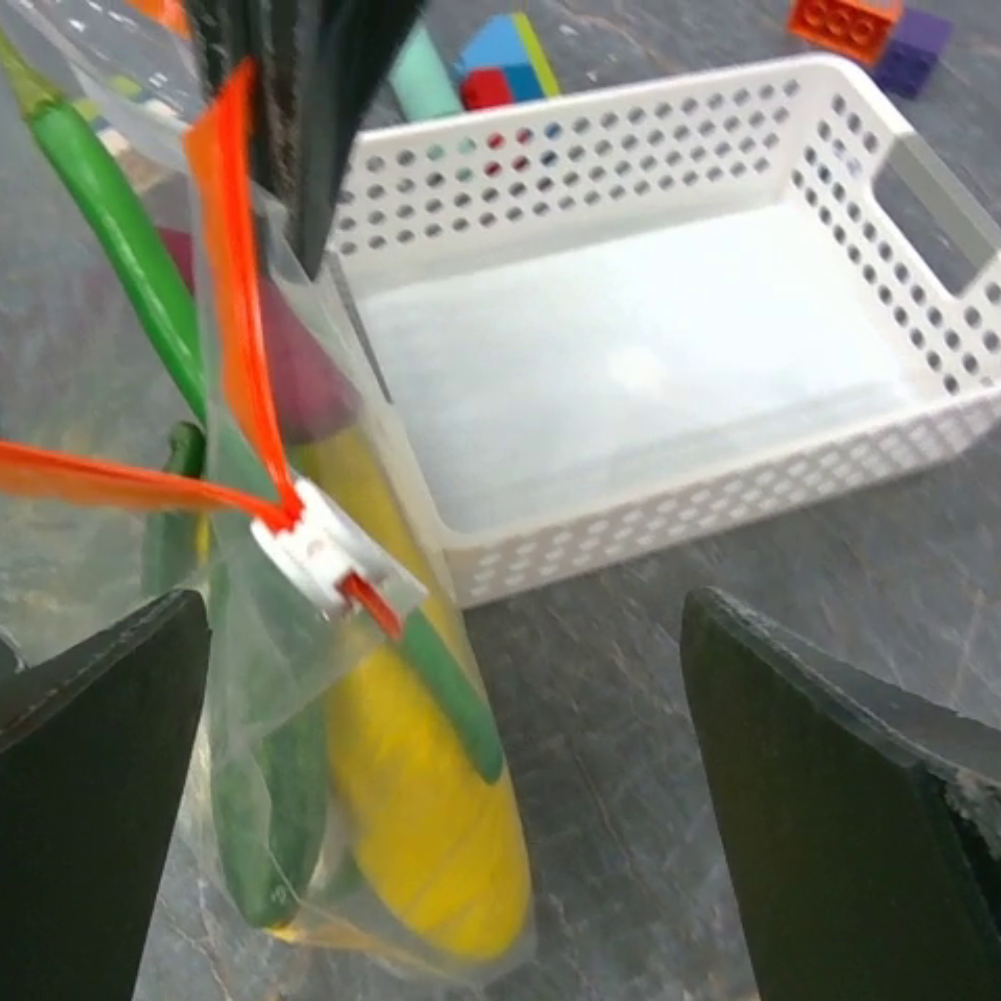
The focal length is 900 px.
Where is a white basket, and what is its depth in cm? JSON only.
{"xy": [680, 353], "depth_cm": 45.5}
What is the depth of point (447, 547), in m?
0.30
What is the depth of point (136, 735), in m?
0.12
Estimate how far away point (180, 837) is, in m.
0.33
